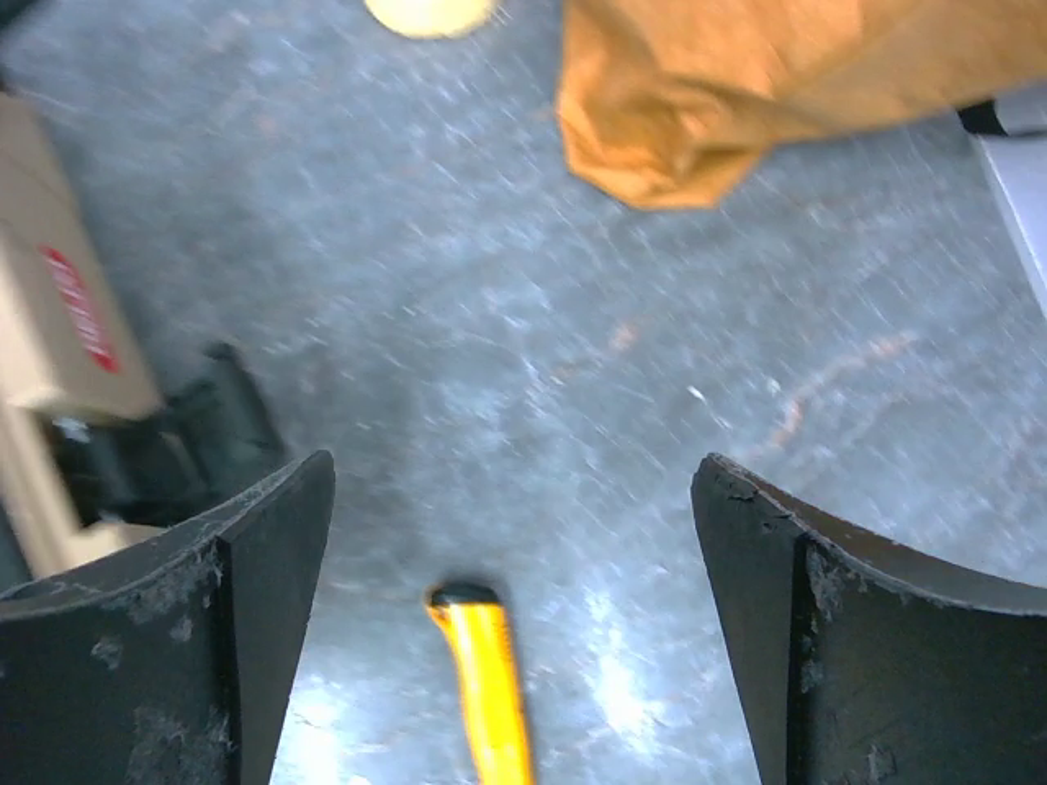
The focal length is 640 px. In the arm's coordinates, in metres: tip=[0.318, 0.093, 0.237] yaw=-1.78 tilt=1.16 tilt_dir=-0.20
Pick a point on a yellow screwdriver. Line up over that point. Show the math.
Yellow screwdriver: at (467, 612)
Spot straight below the gripper: (519, 533)
Offset right in the image ≈ -0.028 m
Offset up in the image ≈ -0.042 m
Image right, in the arm's axes = (cos(yaw), sin(yaw)) = (cos(-1.78), sin(-1.78)) = (-0.208, -0.978)
Image up, in the arm's axes = (-sin(yaw), cos(yaw)) = (0.978, -0.208)
Move = offset right × image right + offset up × image up = -0.028 × (-0.208, -0.978) + (-0.042) × (0.978, -0.208) = (-0.035, 0.036) m
New position = tip + move = (0.318, 0.093) + (-0.035, 0.036) = (0.283, 0.129) m
Distance to move = √((-0.035)² + 0.036²) = 0.050 m
Lined up to begin with (within 0.02 m)? 0.050 ≥ 0.02, so no
